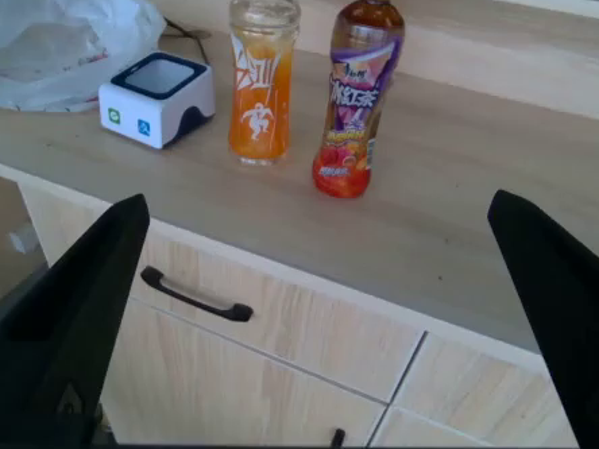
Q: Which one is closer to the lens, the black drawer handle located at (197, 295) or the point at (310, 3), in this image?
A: the black drawer handle located at (197, 295)
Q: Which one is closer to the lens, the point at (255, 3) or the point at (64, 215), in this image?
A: the point at (255, 3)
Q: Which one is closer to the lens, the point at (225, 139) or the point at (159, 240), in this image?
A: the point at (159, 240)
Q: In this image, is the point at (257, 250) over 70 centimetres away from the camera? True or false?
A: false
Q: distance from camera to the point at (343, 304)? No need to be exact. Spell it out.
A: thirty-nine centimetres
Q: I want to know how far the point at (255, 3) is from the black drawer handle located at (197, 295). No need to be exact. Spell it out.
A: thirty centimetres
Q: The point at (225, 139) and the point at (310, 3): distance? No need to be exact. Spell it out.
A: thirty-five centimetres
